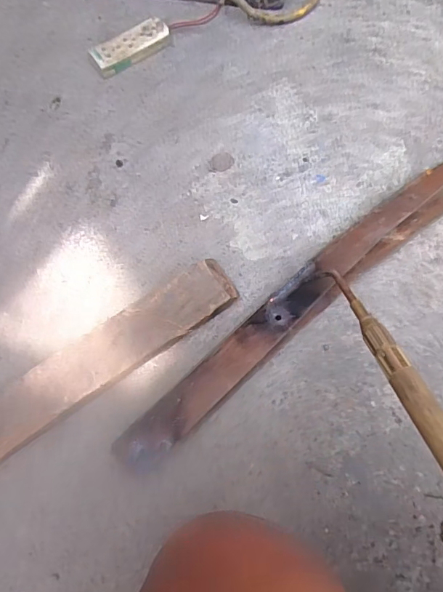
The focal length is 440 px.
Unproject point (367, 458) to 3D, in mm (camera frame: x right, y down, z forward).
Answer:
(184, 204, 558)

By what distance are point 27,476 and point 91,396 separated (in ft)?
0.396

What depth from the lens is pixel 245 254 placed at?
0.641 metres

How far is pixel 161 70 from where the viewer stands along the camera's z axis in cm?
74.3

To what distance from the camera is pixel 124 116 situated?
0.716 m

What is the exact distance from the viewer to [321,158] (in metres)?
0.697

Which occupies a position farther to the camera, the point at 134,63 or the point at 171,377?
the point at 134,63

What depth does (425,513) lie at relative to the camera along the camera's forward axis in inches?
21.08

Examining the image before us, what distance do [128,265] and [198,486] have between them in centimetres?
30.9

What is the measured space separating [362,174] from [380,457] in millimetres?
410

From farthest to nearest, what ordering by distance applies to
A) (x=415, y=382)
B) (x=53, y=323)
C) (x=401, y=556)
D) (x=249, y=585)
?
(x=53, y=323), (x=401, y=556), (x=415, y=382), (x=249, y=585)

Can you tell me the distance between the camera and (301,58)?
0.756m

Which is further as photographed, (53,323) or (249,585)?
(53,323)

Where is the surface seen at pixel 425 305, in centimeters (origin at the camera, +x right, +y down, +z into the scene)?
(28.5, 1.3, 62.3)

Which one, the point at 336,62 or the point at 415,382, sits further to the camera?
the point at 336,62

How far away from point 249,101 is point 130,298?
37.9 cm

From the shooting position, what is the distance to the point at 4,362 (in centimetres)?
58.3

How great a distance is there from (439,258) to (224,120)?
39.2 cm

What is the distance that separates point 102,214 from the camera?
0.658 m

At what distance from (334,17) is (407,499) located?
0.780m

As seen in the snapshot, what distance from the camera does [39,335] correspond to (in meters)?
0.595

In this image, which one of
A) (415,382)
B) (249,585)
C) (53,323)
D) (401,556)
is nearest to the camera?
(249,585)

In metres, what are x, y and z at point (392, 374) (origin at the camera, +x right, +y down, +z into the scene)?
(0.163, 0.075, 0.424)
